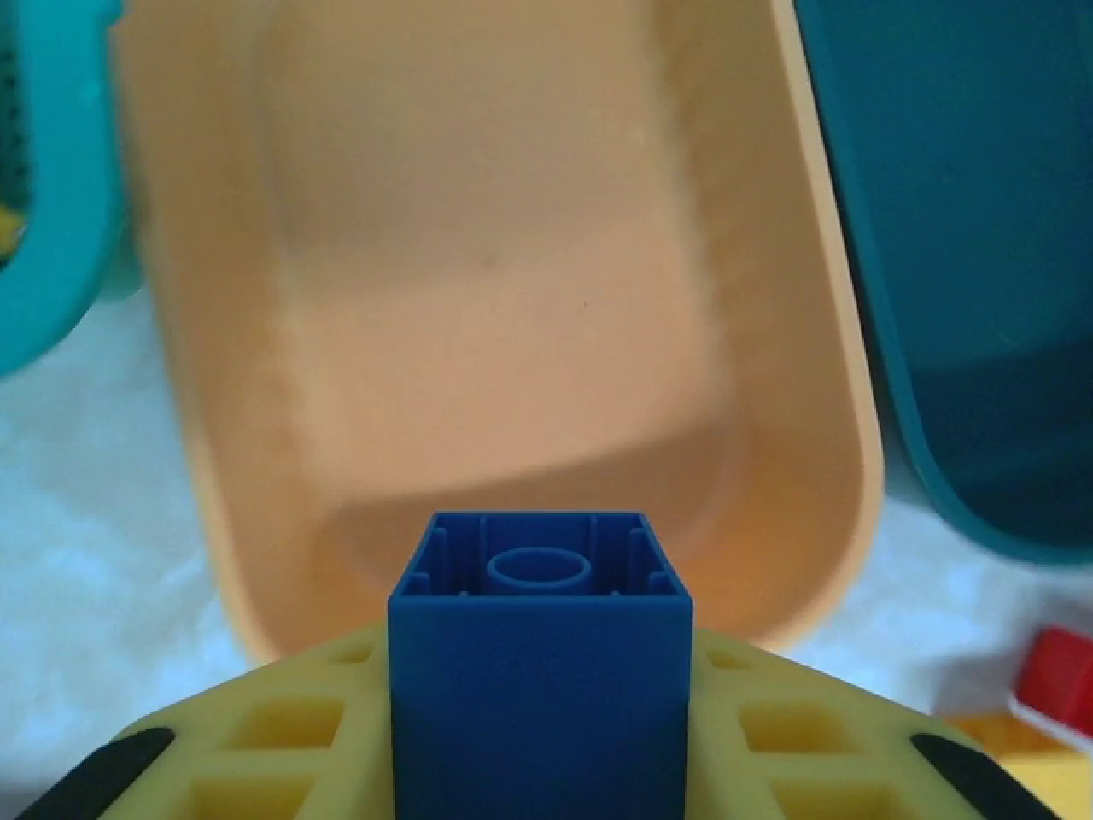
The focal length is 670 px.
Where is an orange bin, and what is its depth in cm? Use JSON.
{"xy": [496, 255], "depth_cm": 22.1}
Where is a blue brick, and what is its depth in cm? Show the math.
Location: (540, 624)
Endpoints: (391, 666), (689, 666)
Size in the image = 689 - 391 = 298 px
Real size ≈ 3.0 cm
Depth = focal length × real size / size in the image = 670 × 3.0 / 298 = 6.7 cm
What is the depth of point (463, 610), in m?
0.067
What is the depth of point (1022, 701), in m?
0.236
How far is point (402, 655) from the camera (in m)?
0.067
